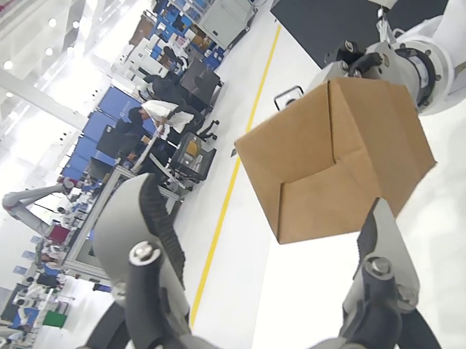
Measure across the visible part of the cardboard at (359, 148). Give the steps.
True size ≈ 12.9 cm
Opposite edges: (257, 196), (419, 122)
Apparent size = √((419 - 257)² + (196 - 122)²) = 178 px
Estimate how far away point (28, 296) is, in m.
5.067
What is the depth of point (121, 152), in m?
2.963
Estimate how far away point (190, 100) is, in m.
4.054
